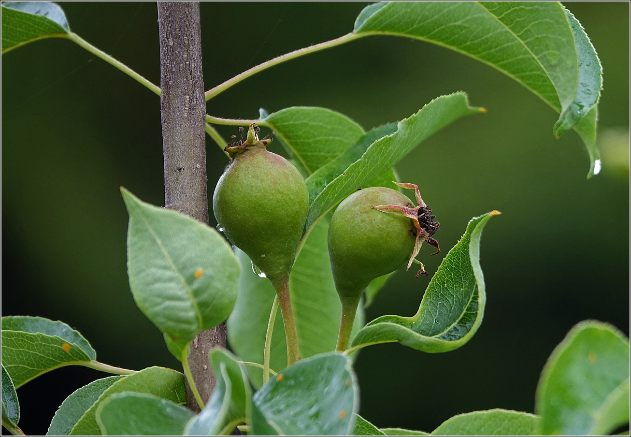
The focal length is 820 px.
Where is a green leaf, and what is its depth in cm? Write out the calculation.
Pixel: (391, 150)
Edges: (305, 226), (465, 94)
Size in pixels = √((465 - 305)² + (226 - 94)²) = 207 px
Real size ≈ 6.0 cm
Distance from the camera = focal length × real size / size in pixels = 820 × 6.0 / 207 = 23.8 cm
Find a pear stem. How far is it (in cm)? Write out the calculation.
Pixel: (287, 318)
Edges: (280, 278), (294, 362)
Size in pixels = √((294 - 280)² + (362 - 278)²) = 85 px
Real size ≈ 2.4 cm
Distance from the camera = focal length × real size / size in pixels = 820 × 2.4 / 85 = 23.2 cm
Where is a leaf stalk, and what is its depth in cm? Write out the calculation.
Pixel: (269, 340)
Edges: (264, 385), (275, 296)
Size in pixels = √((275 - 264)² + (385 - 296)²) = 90 px
Real size ≈ 2.7 cm
Distance from the camera = focal length × real size / size in pixels = 820 × 2.7 / 90 = 24.6 cm
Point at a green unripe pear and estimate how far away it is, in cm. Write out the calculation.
Pixel: (375, 243)
Edges: (336, 348), (410, 183)
Size in pixels = √((410 - 336)² + (348 - 183)²) = 181 px
Real size ≈ 5.1 cm
Distance from the camera = focal length × real size / size in pixels = 820 × 5.1 / 181 = 23.1 cm
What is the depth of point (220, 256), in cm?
19.1
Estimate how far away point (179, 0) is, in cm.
23.9
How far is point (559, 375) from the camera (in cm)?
16.8
